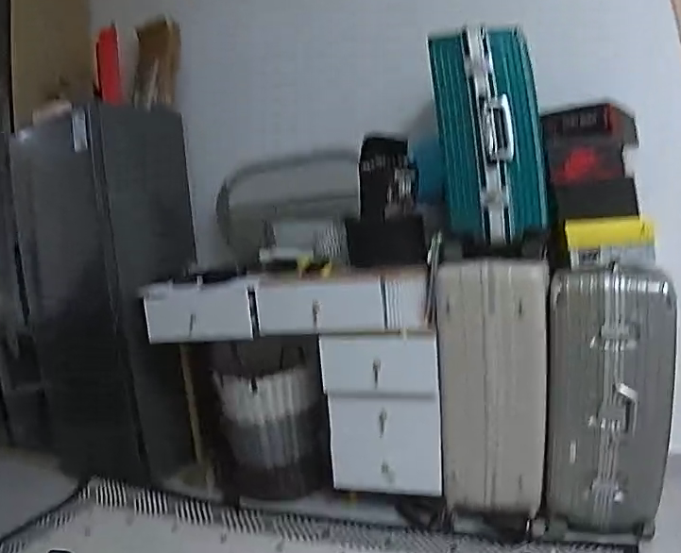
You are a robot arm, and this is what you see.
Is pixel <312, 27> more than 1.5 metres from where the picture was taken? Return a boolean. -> True
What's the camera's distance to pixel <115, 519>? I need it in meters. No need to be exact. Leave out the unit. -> 2.0
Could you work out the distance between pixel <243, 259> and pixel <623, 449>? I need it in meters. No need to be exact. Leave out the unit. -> 1.7
